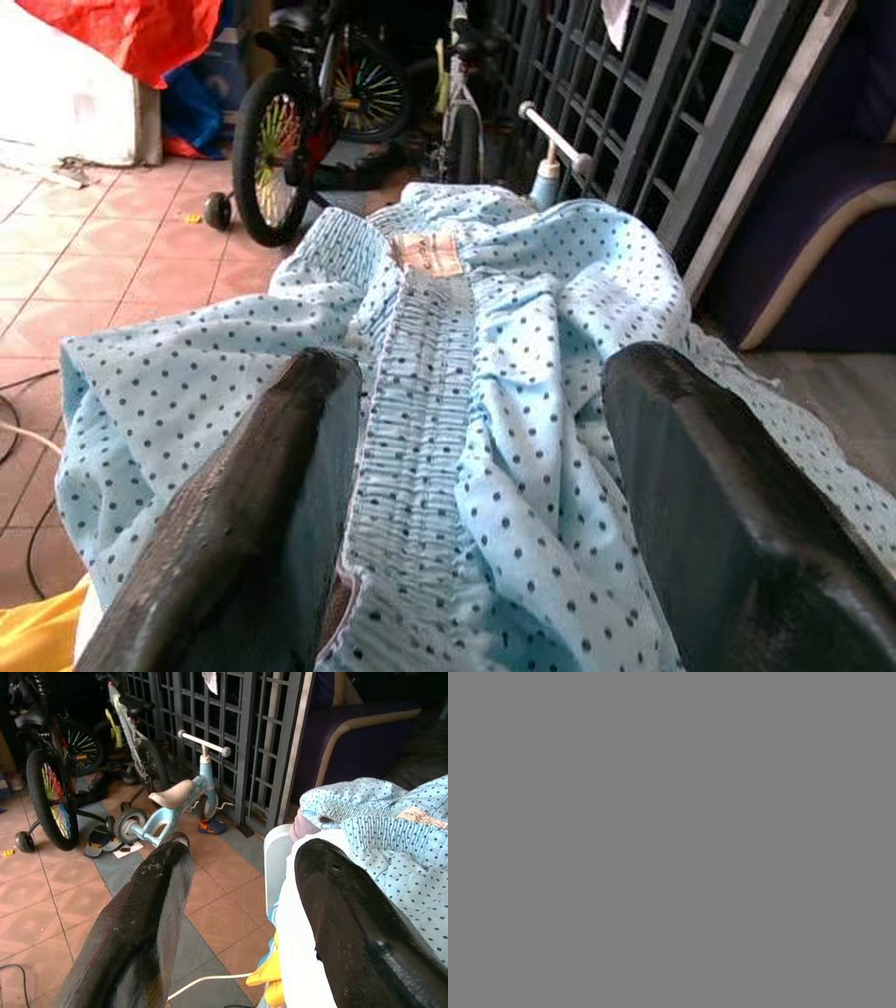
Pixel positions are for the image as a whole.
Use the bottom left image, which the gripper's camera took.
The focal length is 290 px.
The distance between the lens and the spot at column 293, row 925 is 268 millimetres.
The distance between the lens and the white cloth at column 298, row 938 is 259 millimetres.
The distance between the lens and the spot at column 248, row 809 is 1279 millimetres.
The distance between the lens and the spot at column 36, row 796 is 966 millimetres.
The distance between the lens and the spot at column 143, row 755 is 1365 millimetres.
